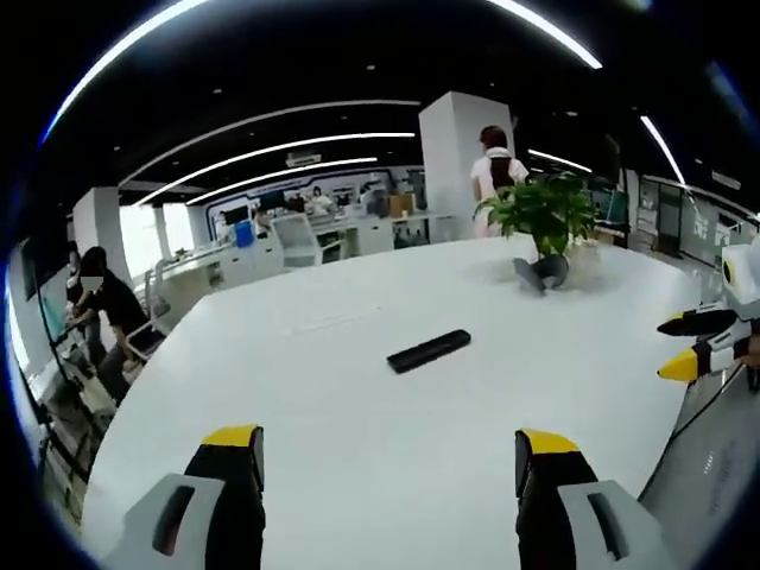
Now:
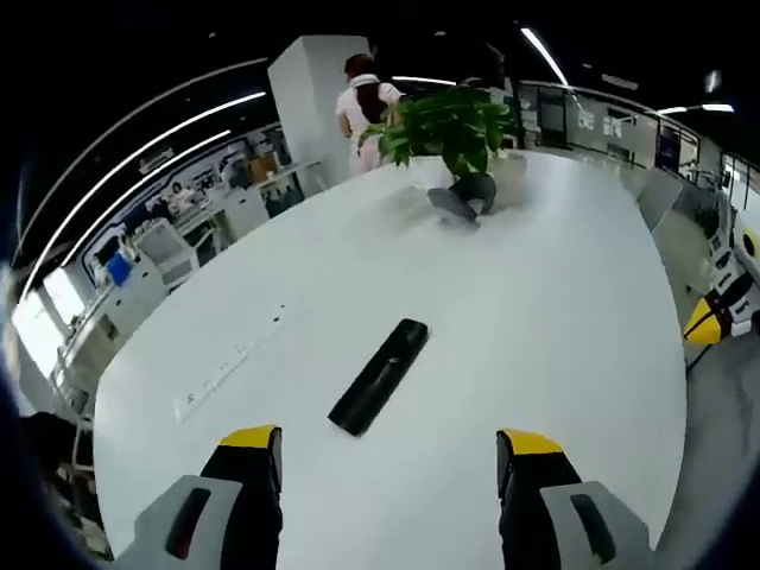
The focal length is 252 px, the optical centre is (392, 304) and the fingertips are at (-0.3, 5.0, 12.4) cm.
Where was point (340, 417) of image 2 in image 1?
[393, 360]
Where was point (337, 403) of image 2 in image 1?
[395, 354]
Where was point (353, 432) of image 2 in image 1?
[398, 371]
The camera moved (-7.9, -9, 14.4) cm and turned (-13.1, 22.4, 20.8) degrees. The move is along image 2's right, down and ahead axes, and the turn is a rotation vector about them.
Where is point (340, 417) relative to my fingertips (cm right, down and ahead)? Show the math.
Same point in image 1: (393, 360)
Lens distortion: too large to triangulate
Estimated depth ≈ 22.9 cm
Right of the camera ≈ -5.2 cm
Down from the camera ≈ 11.2 cm
From the fingertips = (right, down, depth) - fingertips = (-5.2, 11.2, 22.9) - (-0.3, 5.0, 12.4) = (-4.9, 6.2, 10.5) cm
Is that point where the fingertips would close? no
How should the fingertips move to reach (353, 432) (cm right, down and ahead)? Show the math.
Same point in image 1: (398, 371)
Lens distortion: too large to triangulate
Estimated depth ≈ 21.7 cm
Right of the camera ≈ -3.8 cm
Down from the camera ≈ 12.3 cm
From the fingertips = (right, down, depth) - fingertips = (-3.8, 12.3, 21.7) - (-0.3, 5.0, 12.4) = (-3.5, 7.3, 9.3) cm
Is that point where the fingertips would close? no
